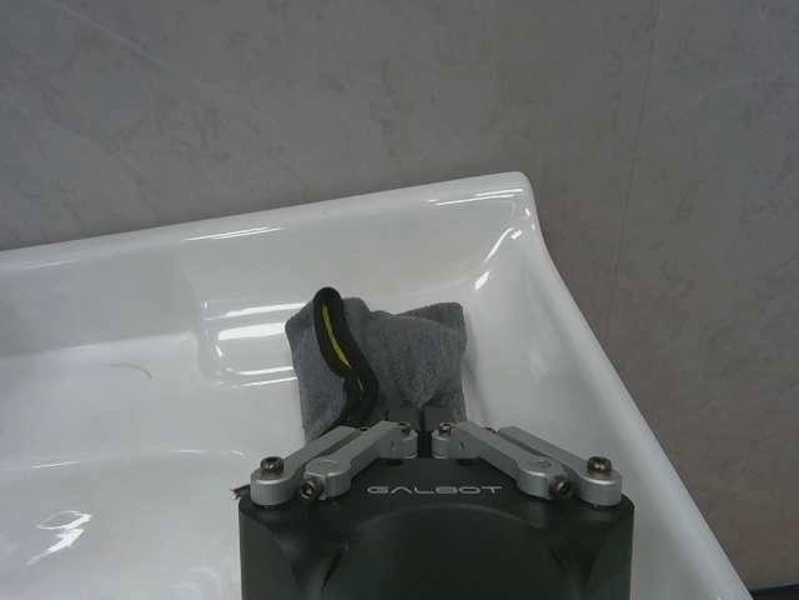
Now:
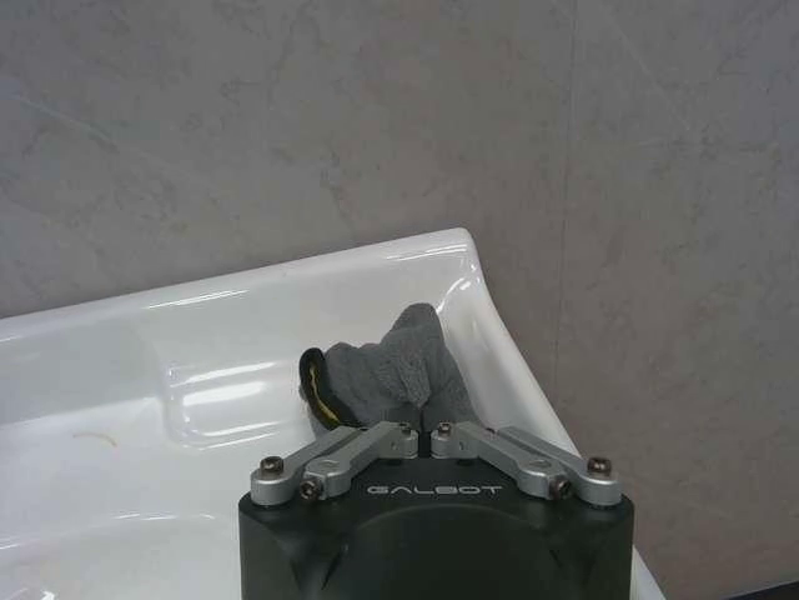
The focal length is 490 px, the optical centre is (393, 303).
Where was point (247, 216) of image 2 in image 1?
[291, 148]
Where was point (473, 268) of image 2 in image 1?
[527, 213]
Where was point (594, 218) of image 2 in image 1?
[667, 169]
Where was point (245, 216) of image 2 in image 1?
[288, 148]
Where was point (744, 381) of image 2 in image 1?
out of view
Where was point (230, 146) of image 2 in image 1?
[275, 69]
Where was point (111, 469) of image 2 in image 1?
[146, 400]
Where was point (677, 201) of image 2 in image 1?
[764, 154]
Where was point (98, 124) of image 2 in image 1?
[139, 38]
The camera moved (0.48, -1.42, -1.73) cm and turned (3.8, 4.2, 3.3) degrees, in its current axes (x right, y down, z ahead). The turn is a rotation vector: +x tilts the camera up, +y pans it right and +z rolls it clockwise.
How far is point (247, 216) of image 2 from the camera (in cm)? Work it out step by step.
Same point in image 1: (291, 148)
Lens distortion: small
Corrected for the turn = (291, 148) rotated by (-3.8, -4.2, -3.3) degrees = (247, 188)
Parallax in y = 188 − 216 = -28 px
Pixels from centre = 188 − 303 = -115 px
Depth = (focal length × move down − pixels from centre × move ahead) / parallax = (490 × (-1.42) − (-115) × (-1.73)) / (-28) = (-695.8 − 198.95) / (-28) = -894.75 / (-28) = 32.0 cm
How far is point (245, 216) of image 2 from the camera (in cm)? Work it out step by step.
Same point in image 1: (288, 148)
Lens distortion: small
Corrected for the turn = (288, 148) rotated by (-3.8, -4.2, -3.3) degrees = (244, 188)
Parallax in y = 188 − 216 = -28 px
Pixels from centre = 188 − 303 = -115 px
Depth = (focal length × move down − pixels from centre × move ahead) / parallax = (490 × (-1.42) − (-115) × (-1.73)) / (-28) = (-695.8 − 198.95) / (-28) = -894.75 / (-28) = 32.0 cm
